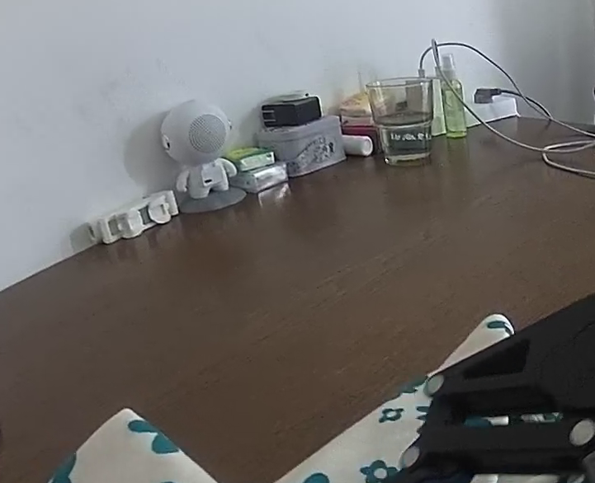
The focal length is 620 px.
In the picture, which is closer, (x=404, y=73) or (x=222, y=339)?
(x=222, y=339)

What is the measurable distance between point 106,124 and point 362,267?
0.384 m

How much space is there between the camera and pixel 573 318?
16.4cm

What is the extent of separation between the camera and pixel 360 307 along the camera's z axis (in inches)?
17.21

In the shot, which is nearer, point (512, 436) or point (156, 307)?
point (512, 436)

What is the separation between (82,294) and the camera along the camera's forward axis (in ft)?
1.842

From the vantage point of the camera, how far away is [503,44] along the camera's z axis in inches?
47.57

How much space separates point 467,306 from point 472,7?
911 mm

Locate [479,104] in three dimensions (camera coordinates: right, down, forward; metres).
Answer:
(0.295, -0.237, 0.975)

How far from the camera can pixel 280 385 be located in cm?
36.0

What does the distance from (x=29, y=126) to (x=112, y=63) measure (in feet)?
0.414

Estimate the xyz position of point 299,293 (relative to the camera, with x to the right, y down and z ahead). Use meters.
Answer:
(0.001, 0.040, 0.475)

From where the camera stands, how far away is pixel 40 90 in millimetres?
644

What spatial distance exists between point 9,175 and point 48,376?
12.06 inches

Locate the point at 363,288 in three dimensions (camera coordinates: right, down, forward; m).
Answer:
(0.050, 0.036, 0.464)

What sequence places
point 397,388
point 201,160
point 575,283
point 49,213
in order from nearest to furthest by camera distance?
1. point 397,388
2. point 575,283
3. point 49,213
4. point 201,160

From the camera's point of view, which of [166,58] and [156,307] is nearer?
[156,307]

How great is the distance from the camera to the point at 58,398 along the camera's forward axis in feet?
1.285

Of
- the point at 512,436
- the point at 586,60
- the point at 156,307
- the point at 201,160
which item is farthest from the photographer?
the point at 586,60

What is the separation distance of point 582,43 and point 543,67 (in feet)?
0.807

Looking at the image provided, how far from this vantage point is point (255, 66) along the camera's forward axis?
2.733 feet

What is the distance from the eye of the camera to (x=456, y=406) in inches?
7.14

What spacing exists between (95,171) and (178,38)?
0.663 ft
